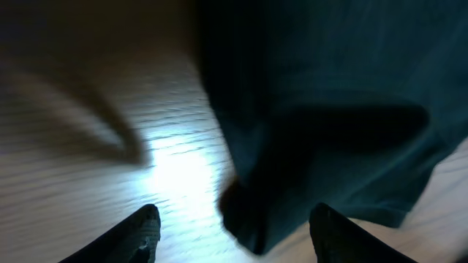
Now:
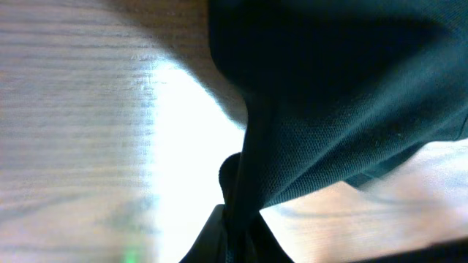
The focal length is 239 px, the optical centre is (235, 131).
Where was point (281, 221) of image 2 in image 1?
out of view
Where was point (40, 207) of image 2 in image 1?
out of view
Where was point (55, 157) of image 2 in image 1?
out of view
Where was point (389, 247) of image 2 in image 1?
out of view
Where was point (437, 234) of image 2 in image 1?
out of view
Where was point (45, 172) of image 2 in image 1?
out of view
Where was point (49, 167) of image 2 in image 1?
out of view
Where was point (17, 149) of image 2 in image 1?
out of view
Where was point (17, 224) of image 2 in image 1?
out of view
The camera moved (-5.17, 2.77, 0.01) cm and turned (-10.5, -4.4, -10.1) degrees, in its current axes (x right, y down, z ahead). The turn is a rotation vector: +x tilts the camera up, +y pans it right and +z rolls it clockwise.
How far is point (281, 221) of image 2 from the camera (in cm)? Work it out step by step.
Same point in image 1: out of view, so can't triangulate
Depth by eye ≈ 21.1 cm
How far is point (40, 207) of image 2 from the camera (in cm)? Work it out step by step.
Same point in image 1: out of view, so can't triangulate
Depth by eye ≈ 14.4 cm
